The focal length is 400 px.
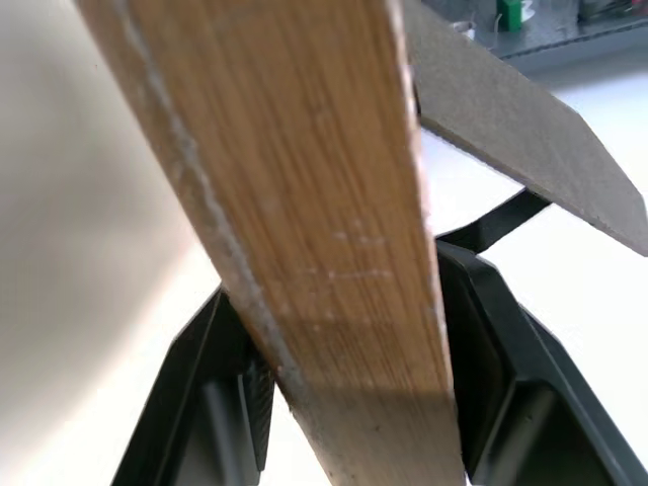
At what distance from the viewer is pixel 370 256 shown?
2.11 inches

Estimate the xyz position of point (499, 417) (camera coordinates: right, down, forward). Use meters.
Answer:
(0.026, 0.025, 0.057)

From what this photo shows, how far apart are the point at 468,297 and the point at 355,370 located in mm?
22

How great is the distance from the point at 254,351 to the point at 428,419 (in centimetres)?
3.0

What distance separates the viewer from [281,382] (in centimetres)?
6.6

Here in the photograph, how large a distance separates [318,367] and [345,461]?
2.7 centimetres

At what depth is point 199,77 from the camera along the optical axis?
0.048 meters

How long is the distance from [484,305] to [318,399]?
1.22 inches

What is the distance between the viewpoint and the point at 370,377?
0.061 meters

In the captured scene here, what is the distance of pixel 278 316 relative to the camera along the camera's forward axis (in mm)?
59

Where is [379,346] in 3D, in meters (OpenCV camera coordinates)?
(0.009, 0.015, 0.058)

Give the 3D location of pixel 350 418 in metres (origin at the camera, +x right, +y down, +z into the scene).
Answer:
(0.005, 0.030, 0.067)

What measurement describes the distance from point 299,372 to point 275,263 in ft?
0.065

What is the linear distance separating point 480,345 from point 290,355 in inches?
1.14

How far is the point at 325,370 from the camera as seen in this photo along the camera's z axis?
0.204 ft

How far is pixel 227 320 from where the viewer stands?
2.59 inches

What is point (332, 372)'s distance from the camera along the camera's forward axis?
62mm

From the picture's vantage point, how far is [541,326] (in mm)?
60
